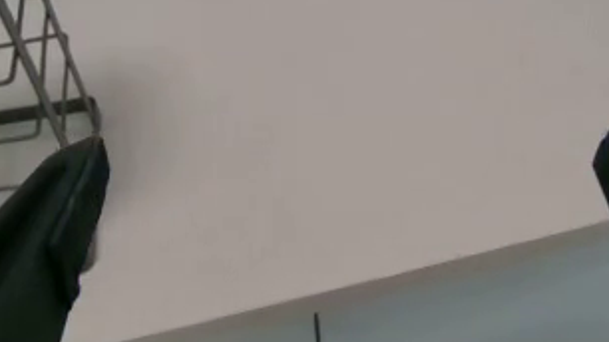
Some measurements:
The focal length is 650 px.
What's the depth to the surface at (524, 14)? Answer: ~485 mm
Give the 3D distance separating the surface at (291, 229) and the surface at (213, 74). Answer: ~161 mm
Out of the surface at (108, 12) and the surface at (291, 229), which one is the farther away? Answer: The surface at (108, 12)
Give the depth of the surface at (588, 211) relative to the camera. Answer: ~329 mm
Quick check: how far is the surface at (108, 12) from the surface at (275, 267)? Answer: ~316 mm
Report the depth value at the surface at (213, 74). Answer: ~450 mm
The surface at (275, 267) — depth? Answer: ~314 mm
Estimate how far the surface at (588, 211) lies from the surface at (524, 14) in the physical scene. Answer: ~208 mm
